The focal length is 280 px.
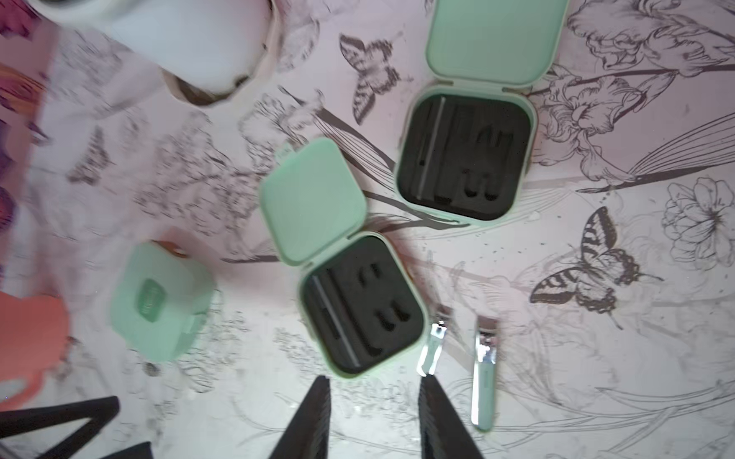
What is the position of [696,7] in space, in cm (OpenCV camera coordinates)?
(26.3, -16.5, 21.7)

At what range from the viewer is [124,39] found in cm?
25.1

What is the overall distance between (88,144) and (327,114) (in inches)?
15.00

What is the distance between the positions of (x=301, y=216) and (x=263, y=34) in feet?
0.636

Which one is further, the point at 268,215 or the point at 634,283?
the point at 268,215

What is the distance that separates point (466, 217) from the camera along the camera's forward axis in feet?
0.782

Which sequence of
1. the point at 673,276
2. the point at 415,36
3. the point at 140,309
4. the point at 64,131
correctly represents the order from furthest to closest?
the point at 64,131 > the point at 140,309 > the point at 415,36 > the point at 673,276

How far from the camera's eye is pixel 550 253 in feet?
0.765

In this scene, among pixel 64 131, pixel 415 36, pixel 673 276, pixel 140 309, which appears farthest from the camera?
pixel 64 131

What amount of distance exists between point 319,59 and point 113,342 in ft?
1.392

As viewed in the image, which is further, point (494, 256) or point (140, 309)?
point (140, 309)

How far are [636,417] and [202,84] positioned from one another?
0.499m

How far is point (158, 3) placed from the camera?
233 mm

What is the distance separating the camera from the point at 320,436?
0.081 metres

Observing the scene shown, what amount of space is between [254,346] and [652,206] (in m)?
0.384

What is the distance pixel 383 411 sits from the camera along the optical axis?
264 mm

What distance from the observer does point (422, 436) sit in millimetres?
89

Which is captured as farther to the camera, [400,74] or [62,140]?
[62,140]

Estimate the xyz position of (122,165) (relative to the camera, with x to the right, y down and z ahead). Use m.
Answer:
(-0.335, -0.081, 0.395)

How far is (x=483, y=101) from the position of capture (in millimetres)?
245

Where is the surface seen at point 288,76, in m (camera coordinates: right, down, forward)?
(-0.090, -0.163, 0.325)

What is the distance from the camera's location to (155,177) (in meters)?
0.375

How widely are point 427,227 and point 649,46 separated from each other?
0.226 m
